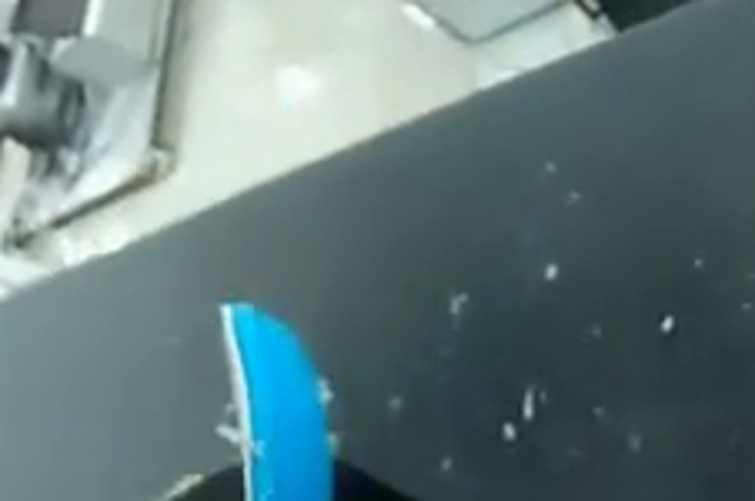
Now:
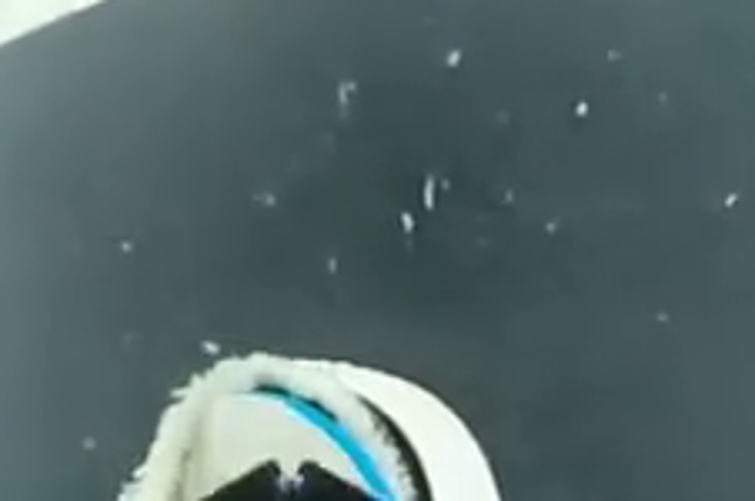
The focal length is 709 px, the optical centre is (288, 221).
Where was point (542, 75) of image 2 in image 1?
[633, 291]
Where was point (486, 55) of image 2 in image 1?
[584, 263]
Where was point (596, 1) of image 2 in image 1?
[689, 200]
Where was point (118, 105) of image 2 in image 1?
[271, 297]
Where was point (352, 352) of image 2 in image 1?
out of view
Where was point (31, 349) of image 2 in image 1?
out of view
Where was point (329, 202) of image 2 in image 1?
[445, 406]
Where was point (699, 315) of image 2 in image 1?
out of view
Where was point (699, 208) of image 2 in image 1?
out of view
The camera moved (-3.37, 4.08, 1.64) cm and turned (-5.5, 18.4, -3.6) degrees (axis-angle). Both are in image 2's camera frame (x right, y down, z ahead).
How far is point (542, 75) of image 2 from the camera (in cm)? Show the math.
In image 1: (633, 291)
Lens distortion: too large to triangulate
Estimated depth ≈ 17.2 cm
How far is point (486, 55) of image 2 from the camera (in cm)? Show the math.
In image 1: (584, 263)
Lens distortion: too large to triangulate
Estimated depth ≈ 18.0 cm
